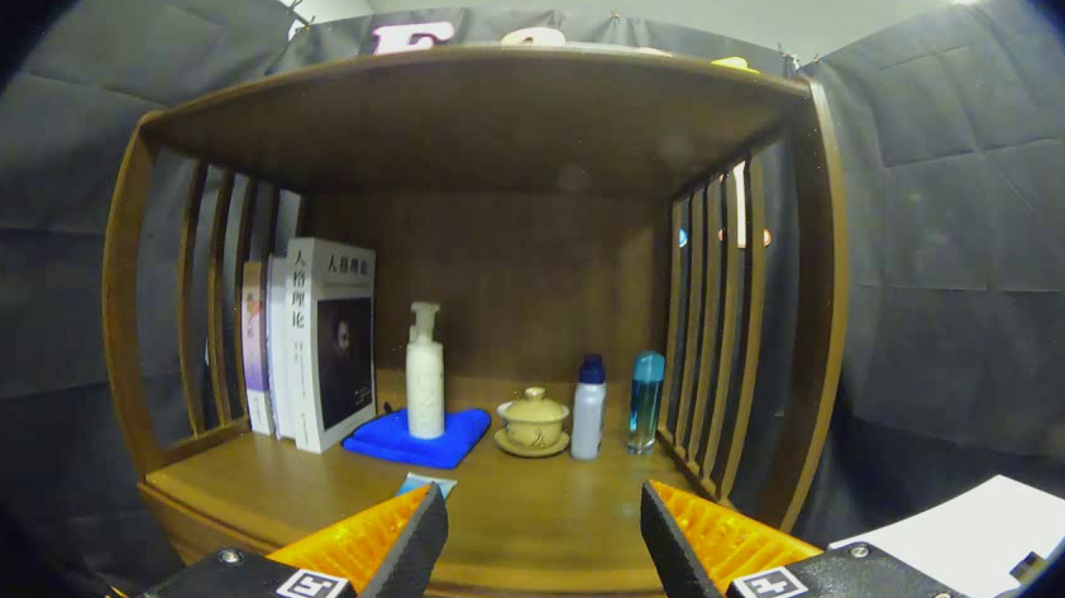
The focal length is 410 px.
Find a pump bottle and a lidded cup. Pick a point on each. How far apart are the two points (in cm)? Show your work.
Pump bottle: pixel (425, 374), depth ≈ 44.8 cm
Lidded cup: pixel (533, 422), depth ≈ 42.8 cm
Offset across the image ≈ 13.3 cm
Depth offset = 44.8 - 42.8 = 2.0 cm
Straight-line distance = √(offset across the image² + depth offset²) = √(13.3² + 2.0²) = 13.4 cm
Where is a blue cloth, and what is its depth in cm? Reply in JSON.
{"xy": [414, 450], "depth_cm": 40.7}
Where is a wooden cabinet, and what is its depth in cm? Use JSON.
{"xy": [481, 147], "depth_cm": 36.2}
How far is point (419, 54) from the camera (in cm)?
19.5
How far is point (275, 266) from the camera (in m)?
0.387
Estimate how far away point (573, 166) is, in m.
0.409
